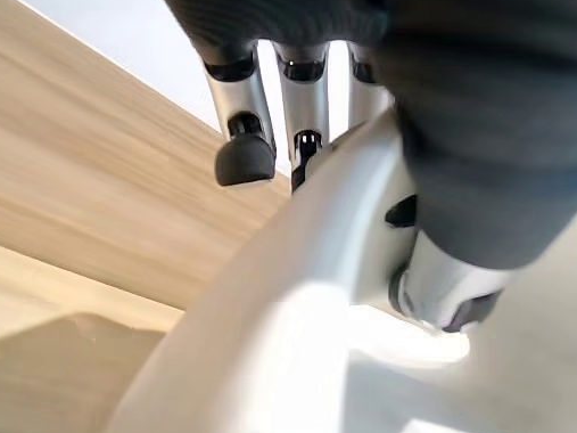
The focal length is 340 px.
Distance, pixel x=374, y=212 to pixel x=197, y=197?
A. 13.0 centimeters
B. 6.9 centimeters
B
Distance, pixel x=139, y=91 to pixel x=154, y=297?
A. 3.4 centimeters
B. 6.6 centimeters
B
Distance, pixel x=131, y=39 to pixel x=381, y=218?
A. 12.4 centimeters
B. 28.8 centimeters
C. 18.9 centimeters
A
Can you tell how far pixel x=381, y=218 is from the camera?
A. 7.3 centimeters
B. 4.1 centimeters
A
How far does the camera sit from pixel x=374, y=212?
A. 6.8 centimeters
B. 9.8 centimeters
A
